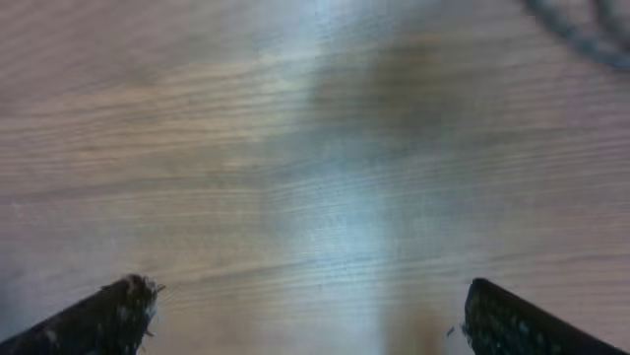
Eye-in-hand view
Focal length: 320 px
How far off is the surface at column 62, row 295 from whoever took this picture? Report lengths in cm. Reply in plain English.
Seen from the camera, the surface at column 62, row 295 lies at a depth of 36.2 centimeters.

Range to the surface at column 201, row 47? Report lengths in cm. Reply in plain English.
Along the camera's viewing axis, the surface at column 201, row 47 is 20.6 centimeters out.

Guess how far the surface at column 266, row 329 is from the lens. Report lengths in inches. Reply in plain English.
The camera sees the surface at column 266, row 329 at a depth of 12.8 inches.

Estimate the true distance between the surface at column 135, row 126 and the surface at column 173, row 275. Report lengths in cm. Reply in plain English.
Measured in 3D, the distance from the surface at column 135, row 126 to the surface at column 173, row 275 is 15.2 centimeters.

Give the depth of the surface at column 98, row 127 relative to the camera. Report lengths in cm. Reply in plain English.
Measured from the camera, the surface at column 98, row 127 is 24.8 centimeters away.

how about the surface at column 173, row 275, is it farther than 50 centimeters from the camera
no

